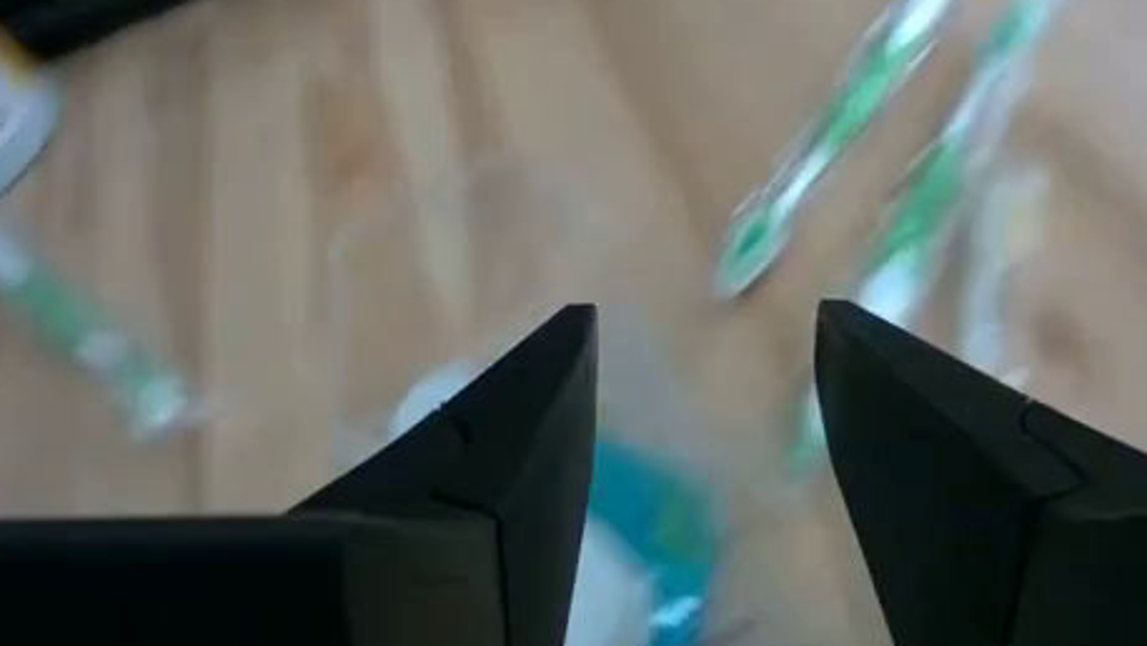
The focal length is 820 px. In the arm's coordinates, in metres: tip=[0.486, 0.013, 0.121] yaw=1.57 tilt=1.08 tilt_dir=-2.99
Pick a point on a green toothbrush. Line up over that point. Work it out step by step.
Green toothbrush: at (895, 46)
Going straight down, the gripper lands at: (823, 592)
Error right in the picture ~ 0.052 m
Error up in the picture ~ 0.179 m
Picture right, in the arm's axes = (cos(yaw), sin(yaw)) = (cos(1.57), sin(1.57)) = (0.001, 1.000)
Picture up, in the arm's axes = (-sin(yaw), cos(yaw)) = (-1.000, 0.001)
Move = error right * picture right + error up * picture up = 0.052 * (0.001, 1.000) + 0.179 * (-1.000, 0.001) = (-0.179, 0.052) m
New position = tip + move = (0.486, 0.013) + (-0.179, 0.052) = (0.307, 0.065) m
Distance to move = sqrt((-0.179)**2 + 0.052**2) = 0.186 m
Lined up to begin with (within 0.02 m)? 0.186 >= 0.02, so no
